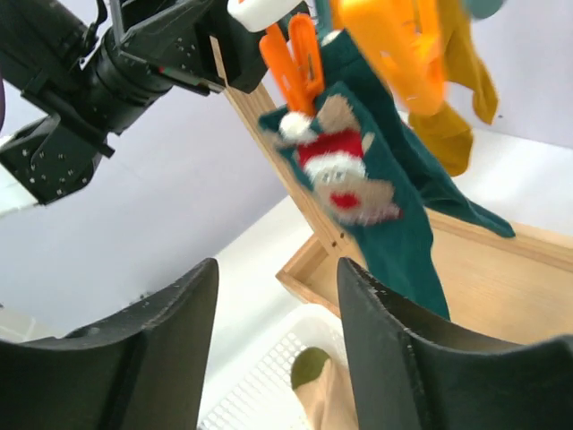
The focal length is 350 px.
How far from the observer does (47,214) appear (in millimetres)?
676

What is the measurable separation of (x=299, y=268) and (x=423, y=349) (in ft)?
1.770

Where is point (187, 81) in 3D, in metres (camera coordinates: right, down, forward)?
(-0.068, -0.094, 0.242)

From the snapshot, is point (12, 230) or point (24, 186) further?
point (12, 230)

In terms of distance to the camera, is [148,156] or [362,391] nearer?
[362,391]

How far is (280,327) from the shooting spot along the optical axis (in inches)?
17.52

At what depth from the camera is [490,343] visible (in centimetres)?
6.6

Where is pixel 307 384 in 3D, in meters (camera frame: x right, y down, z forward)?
(0.027, 0.215, 0.450)

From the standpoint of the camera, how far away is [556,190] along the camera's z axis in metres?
0.505

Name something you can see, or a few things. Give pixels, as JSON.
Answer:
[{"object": "face motif", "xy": [345, 176]}, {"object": "orange clip", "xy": [298, 55]}]

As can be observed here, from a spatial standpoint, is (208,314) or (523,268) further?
(523,268)

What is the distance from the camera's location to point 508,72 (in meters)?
0.540

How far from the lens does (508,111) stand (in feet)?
1.927

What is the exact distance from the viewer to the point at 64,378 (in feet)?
0.160

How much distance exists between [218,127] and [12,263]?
1.614 feet

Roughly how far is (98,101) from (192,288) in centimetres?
24.2

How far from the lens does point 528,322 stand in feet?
1.317

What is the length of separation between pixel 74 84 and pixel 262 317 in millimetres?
452
